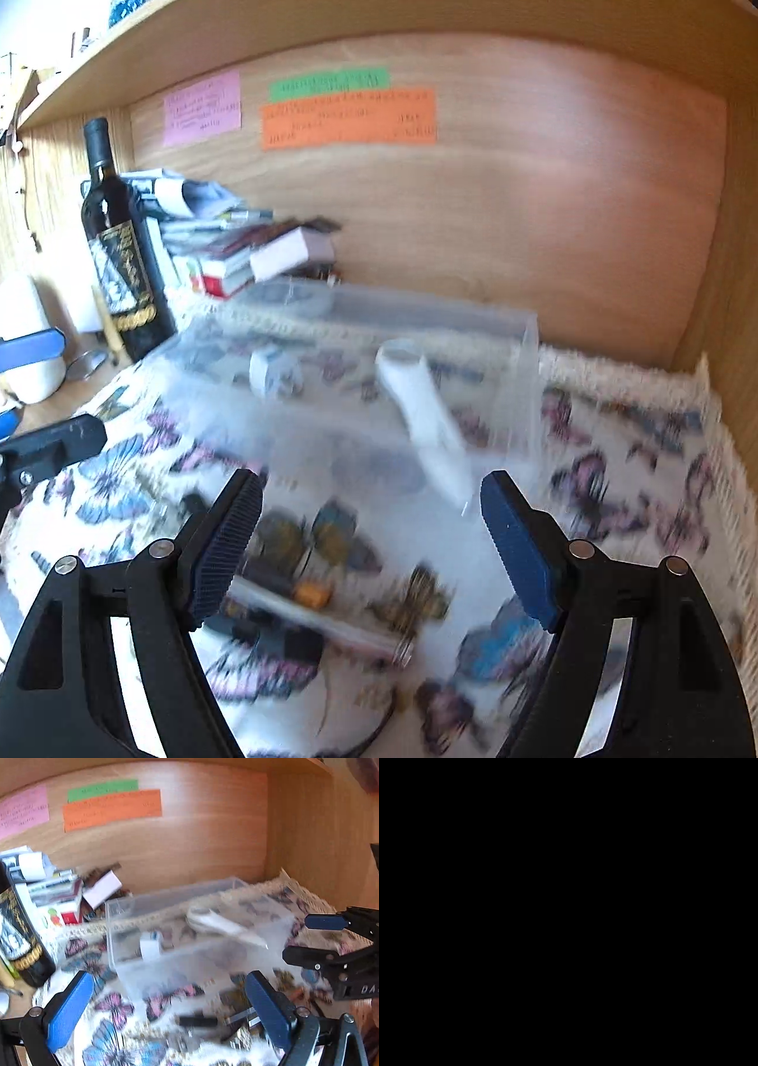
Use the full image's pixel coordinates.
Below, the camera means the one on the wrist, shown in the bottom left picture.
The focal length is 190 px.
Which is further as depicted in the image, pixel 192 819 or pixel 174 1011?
pixel 192 819

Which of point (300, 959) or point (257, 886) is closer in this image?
point (300, 959)

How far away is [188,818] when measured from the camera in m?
0.39

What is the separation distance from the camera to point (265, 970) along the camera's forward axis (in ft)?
0.83

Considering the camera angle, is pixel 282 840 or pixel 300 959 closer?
pixel 300 959

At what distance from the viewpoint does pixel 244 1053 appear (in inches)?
5.91

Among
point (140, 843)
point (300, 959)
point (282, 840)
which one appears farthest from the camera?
point (282, 840)

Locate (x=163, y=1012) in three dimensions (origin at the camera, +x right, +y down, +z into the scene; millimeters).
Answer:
(-28, 120, 197)

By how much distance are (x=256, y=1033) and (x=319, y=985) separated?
5.20 inches

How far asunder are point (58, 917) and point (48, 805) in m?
0.23

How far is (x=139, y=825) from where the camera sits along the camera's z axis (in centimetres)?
35.2

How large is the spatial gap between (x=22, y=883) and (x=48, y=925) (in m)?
0.09

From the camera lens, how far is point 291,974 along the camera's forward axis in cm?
24.4

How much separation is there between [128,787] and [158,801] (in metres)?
0.07

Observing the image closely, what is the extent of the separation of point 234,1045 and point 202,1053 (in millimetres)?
37

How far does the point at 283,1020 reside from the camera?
61 mm

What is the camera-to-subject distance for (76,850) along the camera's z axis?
0.32 m

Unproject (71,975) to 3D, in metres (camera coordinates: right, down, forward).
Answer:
(-0.175, 0.095, 0.225)

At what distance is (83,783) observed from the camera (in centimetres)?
25.3

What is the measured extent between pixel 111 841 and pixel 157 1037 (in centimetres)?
35.9

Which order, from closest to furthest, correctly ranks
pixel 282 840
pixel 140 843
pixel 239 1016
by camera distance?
pixel 239 1016
pixel 140 843
pixel 282 840

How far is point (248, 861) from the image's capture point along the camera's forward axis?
511mm

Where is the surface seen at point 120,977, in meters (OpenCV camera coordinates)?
(-0.071, 0.068, 0.176)
